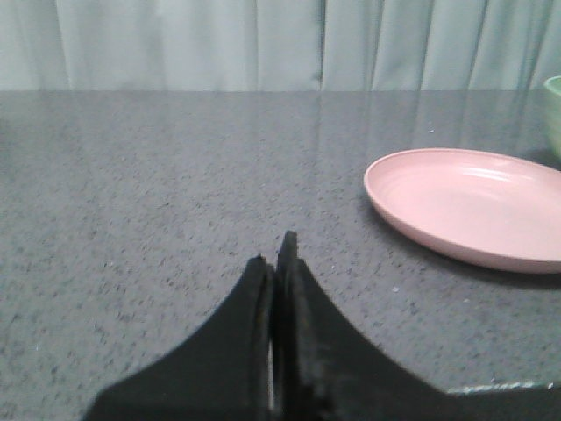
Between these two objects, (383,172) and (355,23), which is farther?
(355,23)

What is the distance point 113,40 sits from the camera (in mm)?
738

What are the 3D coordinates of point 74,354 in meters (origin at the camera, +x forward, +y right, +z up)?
(0.229, -0.110, -0.087)

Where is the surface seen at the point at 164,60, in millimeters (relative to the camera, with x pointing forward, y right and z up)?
(760, -206, 230)

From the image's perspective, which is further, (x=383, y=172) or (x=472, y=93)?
(x=472, y=93)

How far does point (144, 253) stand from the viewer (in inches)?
12.34

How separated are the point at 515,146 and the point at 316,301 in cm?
53.7

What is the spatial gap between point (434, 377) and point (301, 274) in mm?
156

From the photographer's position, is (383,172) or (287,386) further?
(383,172)

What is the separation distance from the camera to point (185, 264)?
302 millimetres

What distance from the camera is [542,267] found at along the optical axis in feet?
0.914

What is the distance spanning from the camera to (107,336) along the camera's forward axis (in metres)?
0.242

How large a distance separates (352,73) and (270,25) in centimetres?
17.4

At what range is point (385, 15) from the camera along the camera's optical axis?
0.761 metres

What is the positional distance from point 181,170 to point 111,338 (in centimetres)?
23.4

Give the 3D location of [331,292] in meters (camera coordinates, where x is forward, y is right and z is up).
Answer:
(0.279, 0.033, -0.066)

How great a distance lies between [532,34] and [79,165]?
0.805 metres

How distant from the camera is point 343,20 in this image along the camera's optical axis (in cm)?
75.6

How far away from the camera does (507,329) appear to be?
254 mm

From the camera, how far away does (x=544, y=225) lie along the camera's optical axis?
1.168 ft

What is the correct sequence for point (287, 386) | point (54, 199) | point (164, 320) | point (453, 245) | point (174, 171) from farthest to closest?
1. point (174, 171)
2. point (54, 199)
3. point (453, 245)
4. point (164, 320)
5. point (287, 386)

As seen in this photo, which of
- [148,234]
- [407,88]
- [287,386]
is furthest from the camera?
[407,88]

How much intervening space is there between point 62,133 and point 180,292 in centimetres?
37.1
